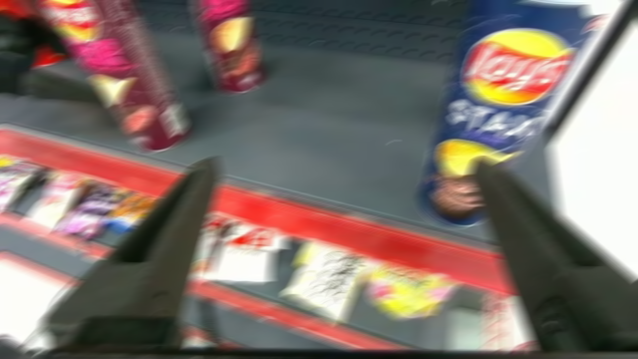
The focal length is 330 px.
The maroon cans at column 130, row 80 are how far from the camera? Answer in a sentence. The range from the camera to the maroon cans at column 130, row 80 is 32.1 cm.
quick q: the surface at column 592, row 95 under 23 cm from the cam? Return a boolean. False
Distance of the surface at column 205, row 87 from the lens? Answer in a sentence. The surface at column 205, row 87 lies at roughly 48.8 cm from the camera.
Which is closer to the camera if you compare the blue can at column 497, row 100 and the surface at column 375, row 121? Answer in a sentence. Comparing the blue can at column 497, row 100 with the surface at column 375, row 121, the nearer to the camera is the blue can at column 497, row 100.
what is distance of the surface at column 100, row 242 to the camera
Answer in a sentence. Measured from the camera, the surface at column 100, row 242 is 80.8 cm away.
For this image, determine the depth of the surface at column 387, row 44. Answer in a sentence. From the viewpoint of this photo, the surface at column 387, row 44 is 49.8 cm away.
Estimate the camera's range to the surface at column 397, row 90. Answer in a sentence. From the lens, the surface at column 397, row 90 is about 45.5 cm away.
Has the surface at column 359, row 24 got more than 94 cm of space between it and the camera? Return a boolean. False
